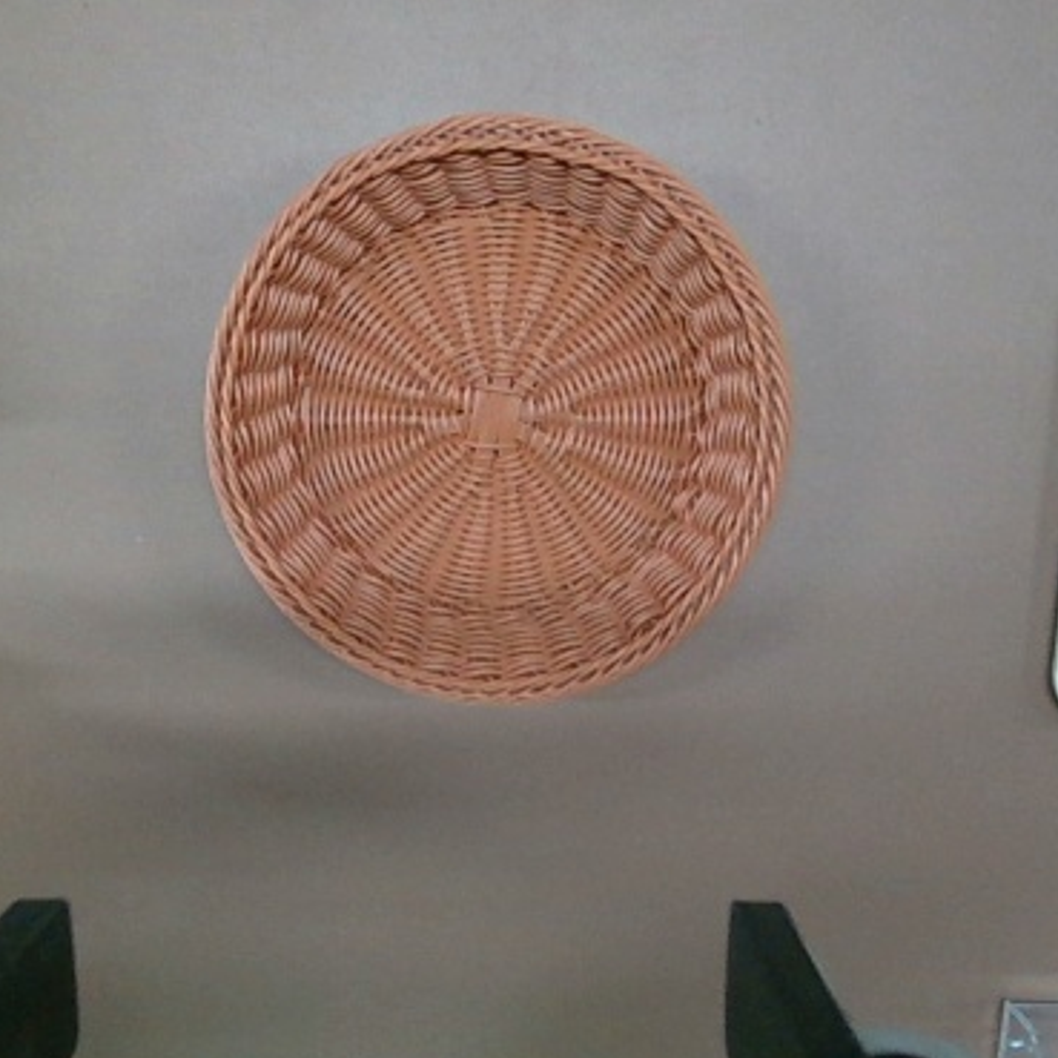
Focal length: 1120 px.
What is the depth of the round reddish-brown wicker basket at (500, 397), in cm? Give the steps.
Physical size ≈ 29.3 cm
Edge pixels: (497, 116), (497, 701)
Size in pixels = 701 − 116 = 585 px
Distance from the camera = focal length × physical size / size in pixels = 1120 × 29.3 / 585 = 56.1 cm
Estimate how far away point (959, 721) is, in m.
0.646
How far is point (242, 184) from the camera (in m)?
0.588
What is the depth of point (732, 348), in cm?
57.0
